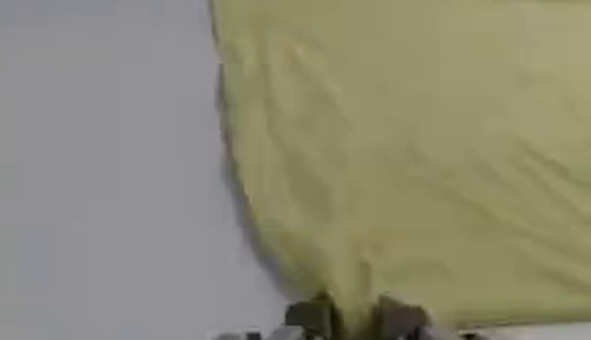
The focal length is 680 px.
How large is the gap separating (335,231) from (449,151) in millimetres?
96

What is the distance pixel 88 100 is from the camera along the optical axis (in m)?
0.339

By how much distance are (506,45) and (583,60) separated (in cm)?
5.4

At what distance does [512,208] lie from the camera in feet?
0.973

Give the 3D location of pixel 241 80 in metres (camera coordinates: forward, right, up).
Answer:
(0.370, -0.029, 0.049)

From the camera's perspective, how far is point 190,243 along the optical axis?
25.4 centimetres

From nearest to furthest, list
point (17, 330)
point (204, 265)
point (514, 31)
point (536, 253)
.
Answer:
point (17, 330), point (204, 265), point (536, 253), point (514, 31)

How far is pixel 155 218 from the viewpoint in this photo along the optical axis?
26.3 cm

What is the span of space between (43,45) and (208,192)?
0.556 ft

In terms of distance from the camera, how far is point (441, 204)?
293 mm

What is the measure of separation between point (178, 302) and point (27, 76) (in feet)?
0.609

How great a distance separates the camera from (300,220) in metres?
0.270

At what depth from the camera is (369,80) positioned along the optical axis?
1.284 ft

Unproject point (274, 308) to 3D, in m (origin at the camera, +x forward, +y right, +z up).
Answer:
(0.230, -0.007, -0.047)

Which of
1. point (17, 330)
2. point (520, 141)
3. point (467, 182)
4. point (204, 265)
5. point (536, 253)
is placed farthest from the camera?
point (520, 141)

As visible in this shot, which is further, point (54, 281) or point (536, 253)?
point (536, 253)

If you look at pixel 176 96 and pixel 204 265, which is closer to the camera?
pixel 204 265

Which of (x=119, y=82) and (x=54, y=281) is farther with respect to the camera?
(x=119, y=82)

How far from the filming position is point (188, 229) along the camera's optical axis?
26.0 centimetres

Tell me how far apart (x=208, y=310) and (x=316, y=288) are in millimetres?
39

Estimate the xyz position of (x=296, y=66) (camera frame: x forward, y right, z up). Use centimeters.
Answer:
(39.6, 0.1, 6.1)

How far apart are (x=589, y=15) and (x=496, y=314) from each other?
40.1cm

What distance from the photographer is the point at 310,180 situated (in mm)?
298
